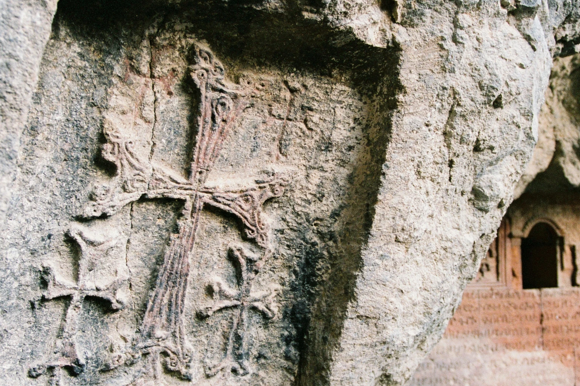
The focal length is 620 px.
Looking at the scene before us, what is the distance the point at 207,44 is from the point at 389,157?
1.98 feet

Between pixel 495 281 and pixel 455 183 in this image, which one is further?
pixel 495 281

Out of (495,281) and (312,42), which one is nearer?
(312,42)

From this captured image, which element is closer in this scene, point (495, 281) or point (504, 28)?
point (504, 28)

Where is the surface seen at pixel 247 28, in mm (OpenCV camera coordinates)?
(-111, -435, 1652)

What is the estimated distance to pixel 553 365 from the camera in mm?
4452

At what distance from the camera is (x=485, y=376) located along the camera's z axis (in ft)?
13.6

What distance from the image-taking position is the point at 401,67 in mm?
1762

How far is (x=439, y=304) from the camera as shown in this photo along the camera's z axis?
201cm

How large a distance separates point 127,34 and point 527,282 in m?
4.68

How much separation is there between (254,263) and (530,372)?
3.27 m

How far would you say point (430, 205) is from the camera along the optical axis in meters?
1.91

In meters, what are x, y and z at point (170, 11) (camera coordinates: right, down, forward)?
(-0.30, -0.45, 1.56)

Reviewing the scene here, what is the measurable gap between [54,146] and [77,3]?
13.5 inches

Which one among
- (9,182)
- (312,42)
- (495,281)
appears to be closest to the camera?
(9,182)

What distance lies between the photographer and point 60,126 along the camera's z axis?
153 centimetres

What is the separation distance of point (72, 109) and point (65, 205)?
0.24 m

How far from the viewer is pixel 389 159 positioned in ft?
5.89

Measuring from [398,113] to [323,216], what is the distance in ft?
1.27

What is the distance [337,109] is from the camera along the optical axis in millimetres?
1870

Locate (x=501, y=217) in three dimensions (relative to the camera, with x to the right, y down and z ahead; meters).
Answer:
(0.76, 0.09, 2.21)

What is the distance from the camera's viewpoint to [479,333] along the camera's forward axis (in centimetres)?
421

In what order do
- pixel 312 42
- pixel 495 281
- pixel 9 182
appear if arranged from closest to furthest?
pixel 9 182 → pixel 312 42 → pixel 495 281
